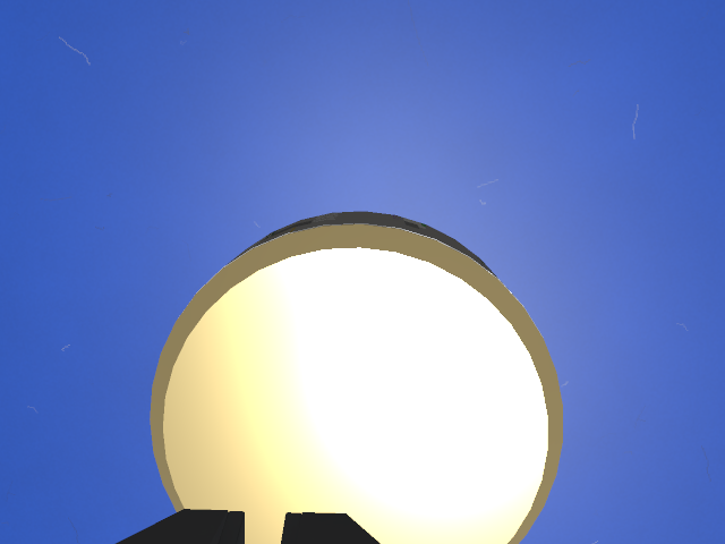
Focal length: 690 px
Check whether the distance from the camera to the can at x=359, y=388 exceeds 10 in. no
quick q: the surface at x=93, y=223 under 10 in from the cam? yes
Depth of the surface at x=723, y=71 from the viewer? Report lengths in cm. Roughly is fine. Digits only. 16
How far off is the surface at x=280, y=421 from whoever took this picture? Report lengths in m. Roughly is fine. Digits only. 0.14
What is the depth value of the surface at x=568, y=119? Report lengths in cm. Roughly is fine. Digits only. 16
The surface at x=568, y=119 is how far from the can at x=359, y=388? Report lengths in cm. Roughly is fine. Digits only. 8
